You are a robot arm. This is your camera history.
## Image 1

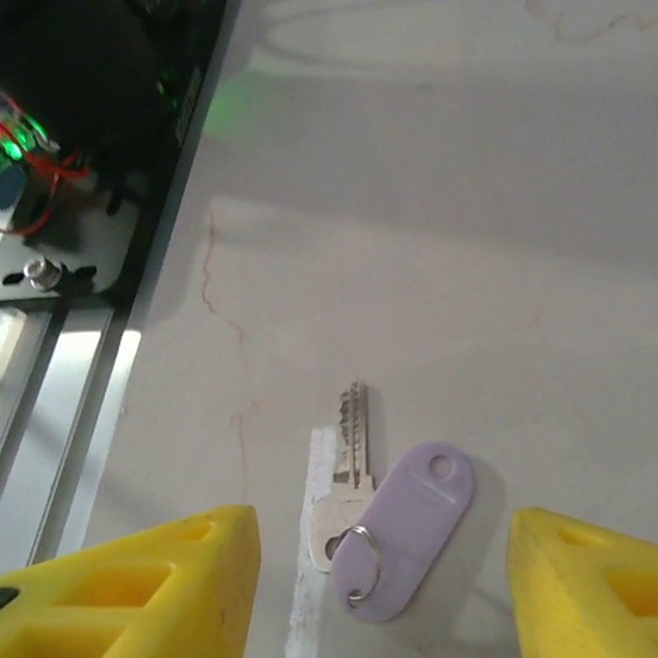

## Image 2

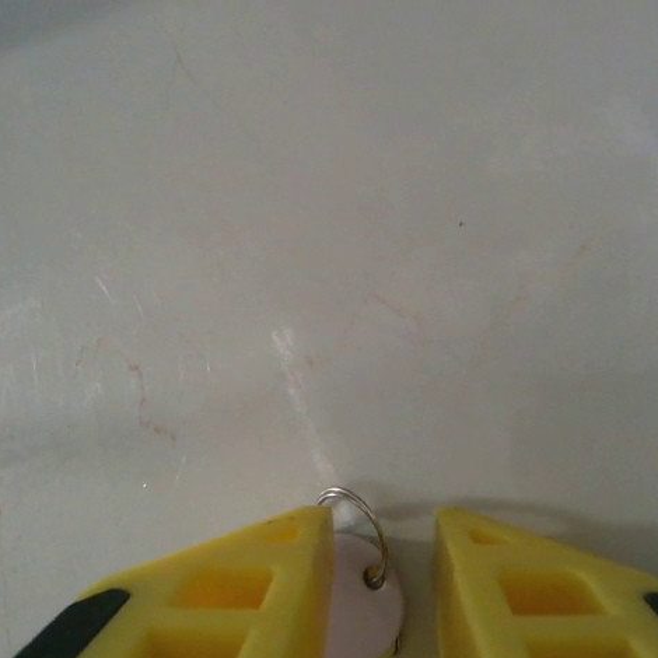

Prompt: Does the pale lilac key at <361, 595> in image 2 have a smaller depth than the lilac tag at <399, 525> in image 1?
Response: yep

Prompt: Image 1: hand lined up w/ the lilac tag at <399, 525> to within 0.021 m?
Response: nope

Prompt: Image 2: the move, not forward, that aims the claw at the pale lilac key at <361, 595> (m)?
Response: 0.004 m to the left, 0.012 m down

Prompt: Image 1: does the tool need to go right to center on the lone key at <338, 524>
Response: nope

